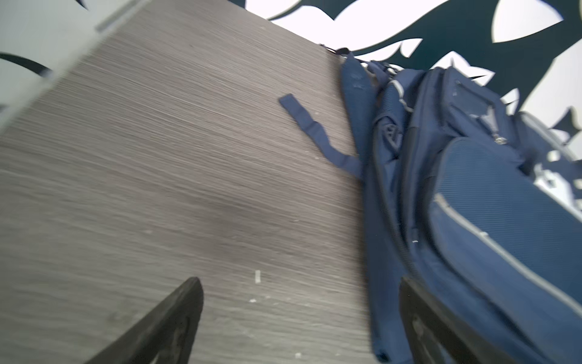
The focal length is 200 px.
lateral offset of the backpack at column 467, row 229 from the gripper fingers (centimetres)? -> right 16.3 cm
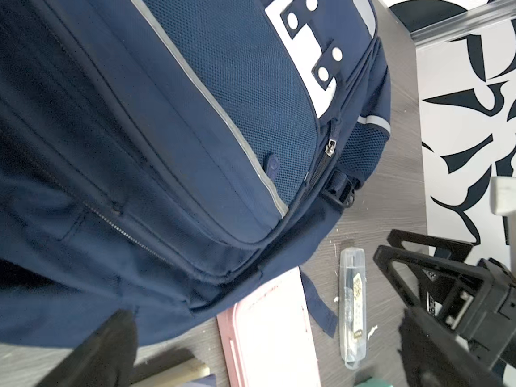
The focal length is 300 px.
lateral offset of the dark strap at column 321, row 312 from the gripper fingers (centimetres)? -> right 7.2 cm
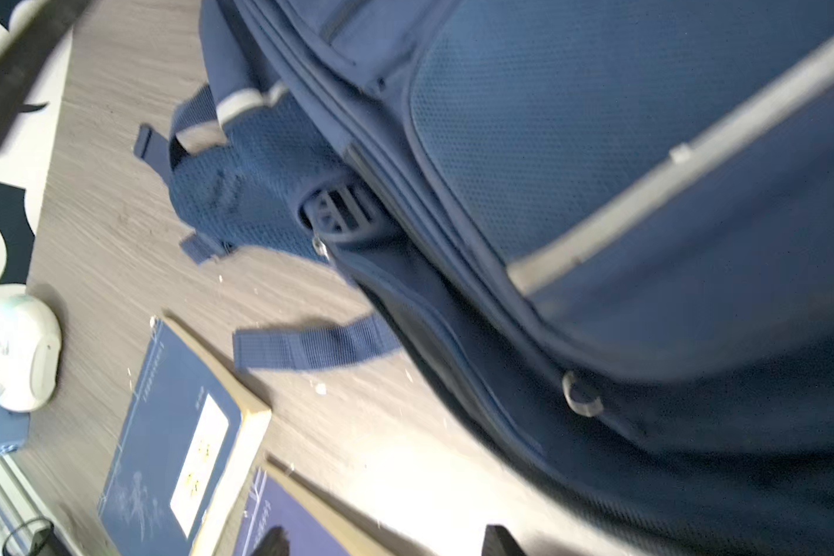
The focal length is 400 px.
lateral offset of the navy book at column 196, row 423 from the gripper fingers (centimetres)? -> left 14.5 cm
